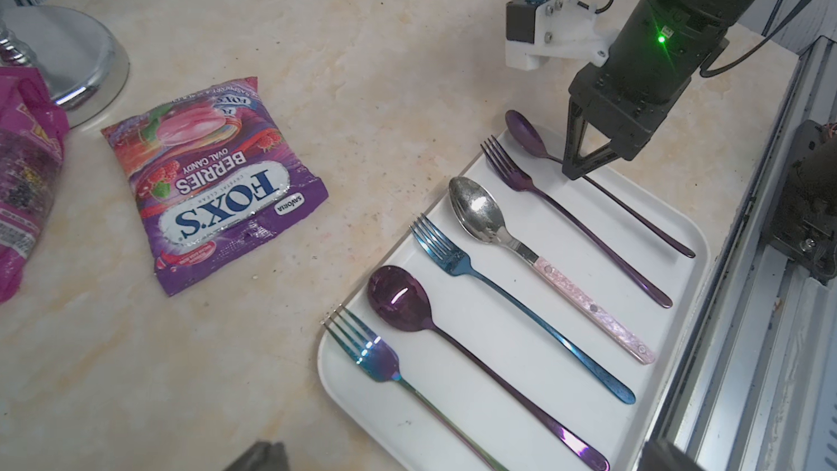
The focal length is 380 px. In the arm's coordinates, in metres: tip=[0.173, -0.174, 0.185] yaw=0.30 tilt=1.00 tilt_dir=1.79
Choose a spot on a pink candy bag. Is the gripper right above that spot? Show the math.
Pink candy bag: pixel (4, 138)
Going straight down, the gripper lands at: (416, 455)
Offset right in the image ~ -0.275 m
Offset up in the image ~ 0.168 m
Image right, in the arm's axes = (cos(yaw), sin(yaw)) = (cos(0.30), sin(0.30)) = (0.955, 0.296)
Image up, in the arm's axes = (-sin(yaw), cos(yaw)) = (-0.296, 0.955)
Move = offset right * image right + offset up * image up = -0.275 * (0.955, 0.296) + 0.168 * (-0.296, 0.955) = (-0.312, 0.079) m
New position = tip + move = (0.173, -0.174) + (-0.312, 0.079) = (-0.139, -0.095) m
Distance to move = sqrt((-0.312)**2 + 0.079**2) = 0.322 m
Lined up (within 0.02 m)? 0.322 >= 0.02, so no
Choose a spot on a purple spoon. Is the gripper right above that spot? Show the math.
Purple spoon: pixel (399, 301)
Going straight down, the gripper lands at: (416, 455)
Offset right in the image ~ -0.016 m
Offset up in the image ~ 0.088 m
Image right, in the arm's axes = (cos(yaw), sin(yaw)) = (cos(0.30), sin(0.30)) = (0.955, 0.296)
Image up, in the arm's axes = (-sin(yaw), cos(yaw)) = (-0.296, 0.955)
Move = offset right * image right + offset up * image up = -0.016 * (0.955, 0.296) + 0.088 * (-0.296, 0.955) = (-0.041, 0.079) m
New position = tip + move = (0.173, -0.174) + (-0.041, 0.079) = (0.132, -0.095) m
Distance to move = sqrt((-0.041)**2 + 0.079**2) = 0.089 m
Lined up (within 0.02 m)? 0.089 >= 0.02, so no
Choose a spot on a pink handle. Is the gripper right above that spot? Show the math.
Pink handle: pixel (626, 338)
Going straight down, the gripper lands at: (416, 455)
Offset right in the image ~ 0.160 m
Offset up in the image ~ 0.073 m
Image right, in the arm's axes = (cos(yaw), sin(yaw)) = (cos(0.30), sin(0.30)) = (0.955, 0.296)
Image up, in the arm's axes = (-sin(yaw), cos(yaw)) = (-0.296, 0.955)
Move = offset right * image right + offset up * image up = 0.160 * (0.955, 0.296) + 0.073 * (-0.296, 0.955) = (0.131, 0.117) m
New position = tip + move = (0.173, -0.174) + (0.131, 0.117) = (0.304, -0.057) m
Distance to move = sqrt(0.131**2 + 0.117**2) = 0.176 m
Lined up (within 0.02 m)? 0.176 >= 0.02, so no
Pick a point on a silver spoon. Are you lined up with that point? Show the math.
Silver spoon: pixel (477, 210)
Going straight down, the gripper lands at: (416, 455)
Offset right in the image ~ 0.045 m
Offset up in the image ~ 0.167 m
Image right, in the arm's axes = (cos(yaw), sin(yaw)) = (cos(0.30), sin(0.30)) = (0.955, 0.296)
Image up, in the arm's axes = (-sin(yaw), cos(yaw)) = (-0.296, 0.955)
Move = offset right * image right + offset up * image up = 0.045 * (0.955, 0.296) + 0.167 * (-0.296, 0.955) = (-0.006, 0.173) m
New position = tip + move = (0.173, -0.174) + (-0.006, 0.173) = (0.167, -0.001) m
Distance to move = sqrt((-0.006)**2 + 0.173**2) = 0.173 m
Lined up (within 0.02 m)? 0.173 >= 0.02, so no
